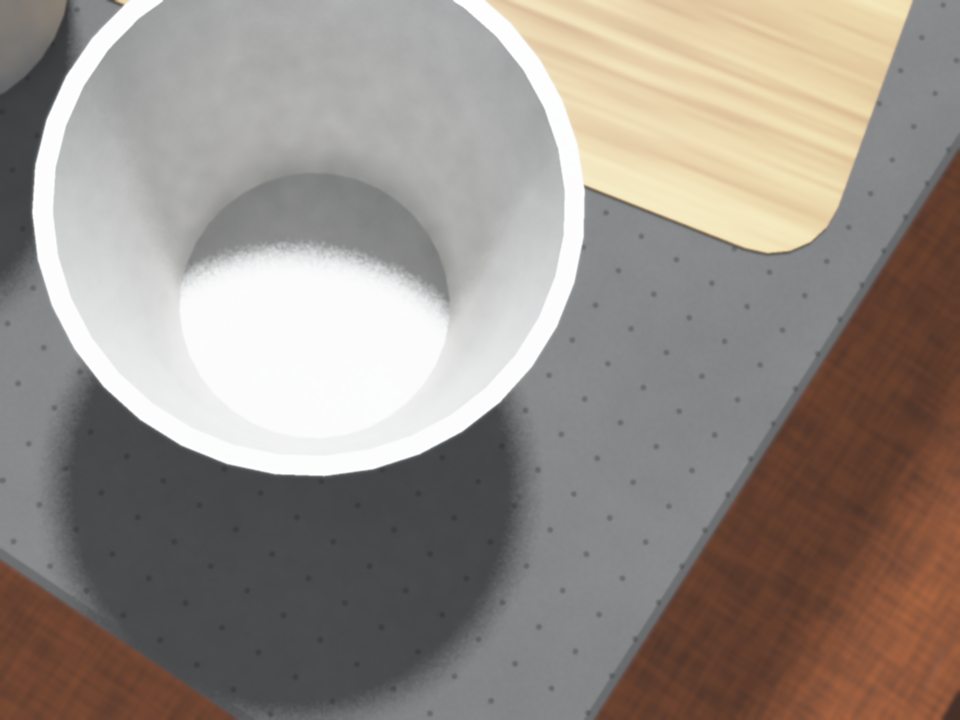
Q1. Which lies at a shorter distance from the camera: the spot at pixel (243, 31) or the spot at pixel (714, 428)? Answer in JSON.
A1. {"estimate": "spot at pixel (243, 31)"}

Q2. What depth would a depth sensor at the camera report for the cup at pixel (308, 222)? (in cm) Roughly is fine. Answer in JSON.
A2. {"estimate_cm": 42}

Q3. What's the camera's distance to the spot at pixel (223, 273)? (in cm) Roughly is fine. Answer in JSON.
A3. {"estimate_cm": 42}

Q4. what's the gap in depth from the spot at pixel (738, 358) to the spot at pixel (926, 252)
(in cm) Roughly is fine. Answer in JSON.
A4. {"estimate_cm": 92}

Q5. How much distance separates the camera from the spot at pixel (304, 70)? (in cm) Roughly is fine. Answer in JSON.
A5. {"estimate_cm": 37}

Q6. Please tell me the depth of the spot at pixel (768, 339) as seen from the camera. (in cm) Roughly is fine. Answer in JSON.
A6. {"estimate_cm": 43}

